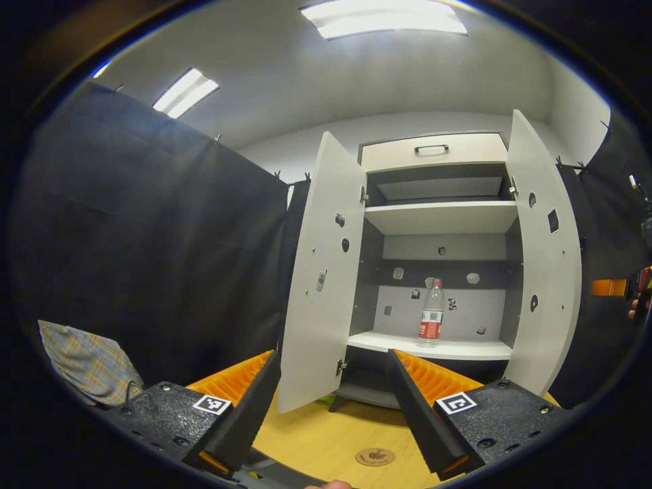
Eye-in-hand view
The camera is separated from pixel (205, 115) by 197.7 cm.
Along the camera's viewing axis, pixel (212, 268) is 92.3 cm out.
Going straight from the bottle at (431, 314) to pixel (205, 115) covers 313.1 cm.
From the camera's viewpoint, the farther of the bottle at (431, 314) and pixel (172, 297) is pixel (172, 297).
Pixel (252, 153) sits 258.7 cm from the camera.
In this image, the depth of pixel (443, 201) is roughly 74.2 cm.
